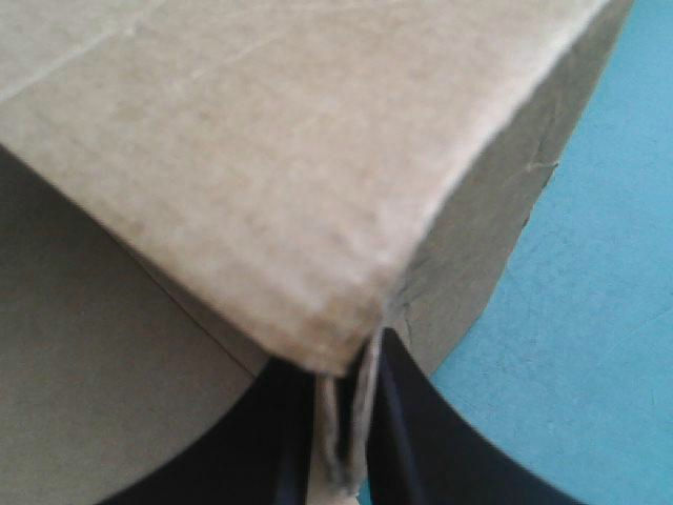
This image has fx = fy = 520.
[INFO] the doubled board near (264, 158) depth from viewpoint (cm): 9.9
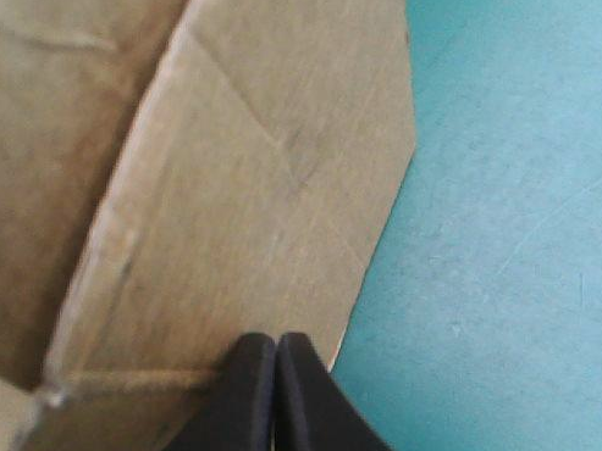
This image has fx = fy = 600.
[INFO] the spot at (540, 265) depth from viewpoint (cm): 23.5
